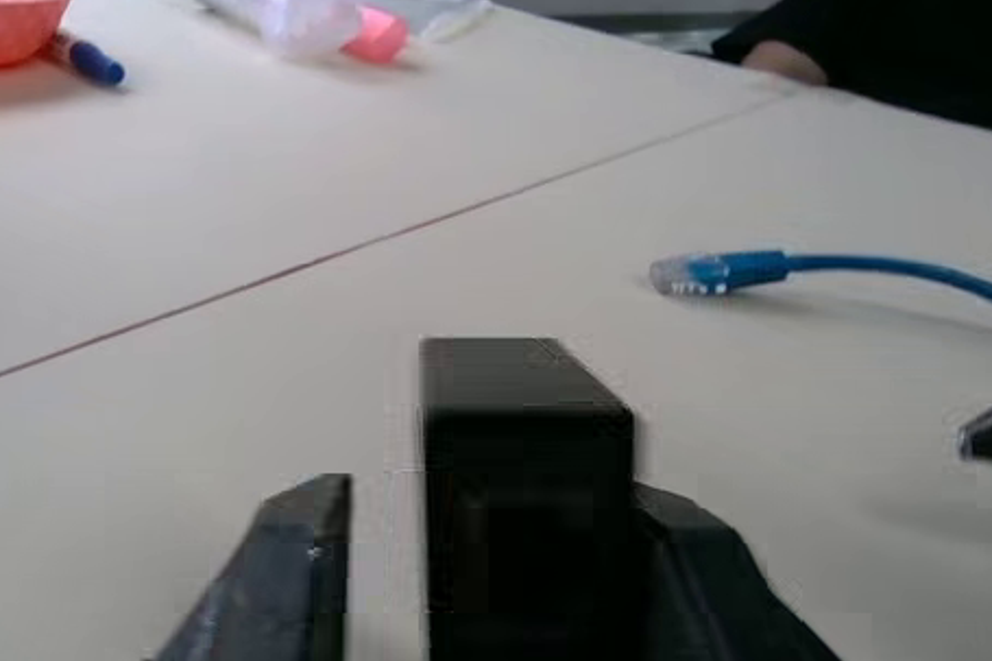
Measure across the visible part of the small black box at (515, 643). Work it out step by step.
True size ≈ 1.9 cm
Edge pixels: (428, 646), (637, 640)
Apparent size = √((637 - 428)² + (646 - 640)²) = 209 px
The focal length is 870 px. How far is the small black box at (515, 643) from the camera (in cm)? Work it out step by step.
Depth = focal length × true size / apparent size = 870 × 1.9 / 209 = 7.9 cm
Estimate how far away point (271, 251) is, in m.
0.28
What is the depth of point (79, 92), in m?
0.41
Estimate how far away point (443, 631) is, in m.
0.08
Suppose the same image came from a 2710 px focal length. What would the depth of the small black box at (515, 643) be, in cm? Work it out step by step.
Depth = focal length × true size / apparent size = 2710 × 1.9 / 209 = 24.6 cm
